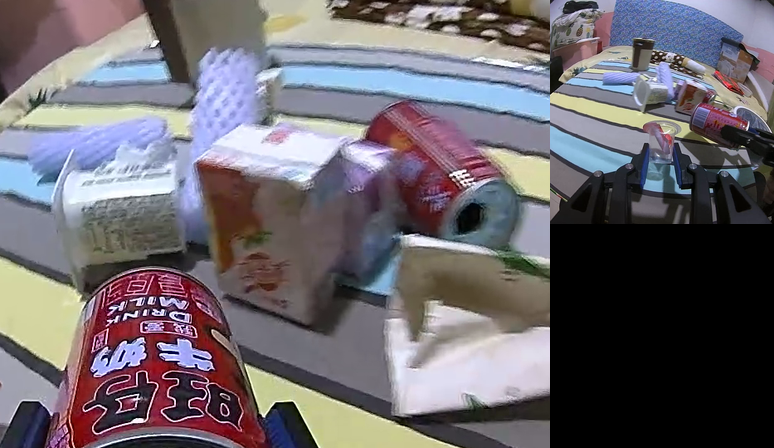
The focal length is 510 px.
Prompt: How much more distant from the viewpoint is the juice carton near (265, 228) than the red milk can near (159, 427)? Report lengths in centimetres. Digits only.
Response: 12.0

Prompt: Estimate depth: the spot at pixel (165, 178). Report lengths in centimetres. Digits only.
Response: 24.8

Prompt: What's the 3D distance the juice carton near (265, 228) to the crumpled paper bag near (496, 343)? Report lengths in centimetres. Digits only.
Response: 10.1

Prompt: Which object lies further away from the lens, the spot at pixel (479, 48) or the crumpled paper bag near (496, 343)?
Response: spot at pixel (479, 48)

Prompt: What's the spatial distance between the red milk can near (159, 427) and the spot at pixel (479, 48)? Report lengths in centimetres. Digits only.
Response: 71.0

